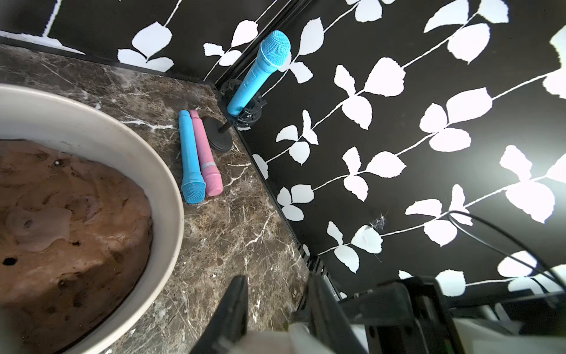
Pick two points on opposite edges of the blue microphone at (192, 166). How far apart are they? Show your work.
Real span ≈ 21.6 cm
Opposite edges: (190, 117), (194, 204)
Span in pixels = √((194 − 190)² + (204 − 117)²) = 87 px
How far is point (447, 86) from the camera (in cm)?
51.8
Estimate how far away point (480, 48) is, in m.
0.479
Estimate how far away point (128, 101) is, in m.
0.427
